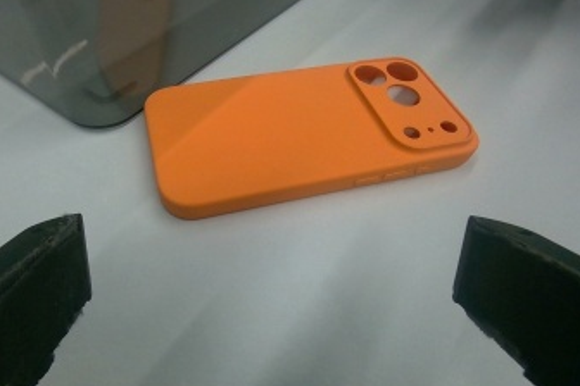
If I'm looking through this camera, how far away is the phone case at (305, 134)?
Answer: about 17cm
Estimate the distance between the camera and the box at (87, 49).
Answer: about 16cm
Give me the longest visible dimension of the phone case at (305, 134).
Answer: about 15cm
